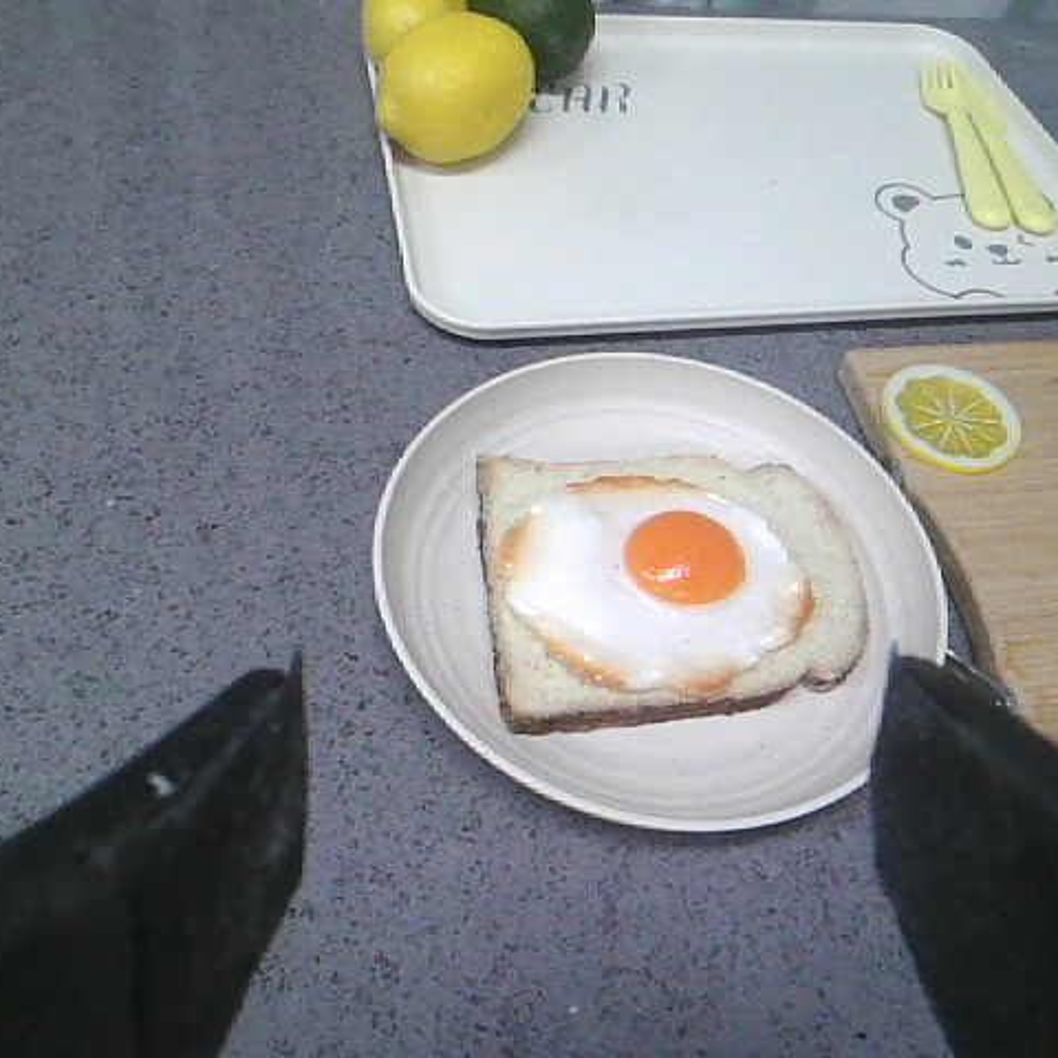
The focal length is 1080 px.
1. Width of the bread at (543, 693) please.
Approximately 13.4 cm.
